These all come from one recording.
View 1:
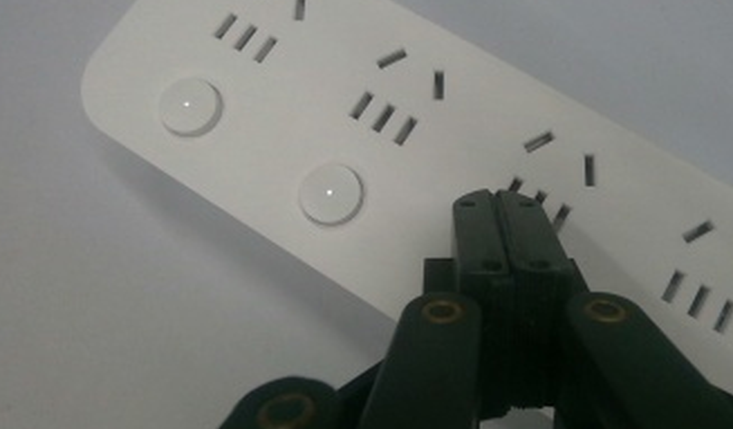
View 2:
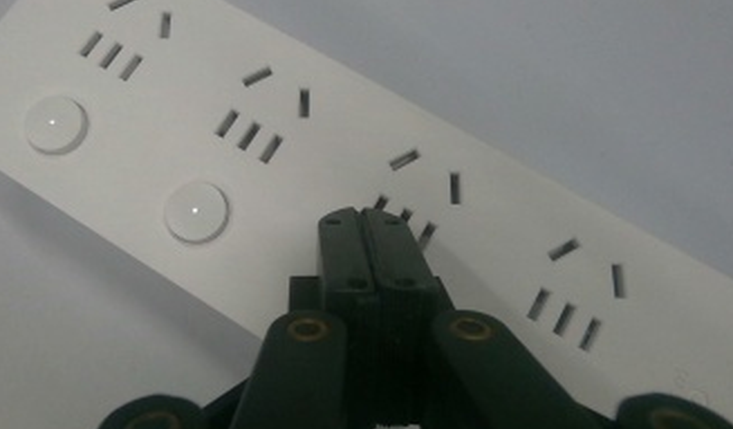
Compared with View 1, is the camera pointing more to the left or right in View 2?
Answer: right
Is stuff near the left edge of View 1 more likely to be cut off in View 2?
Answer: yes
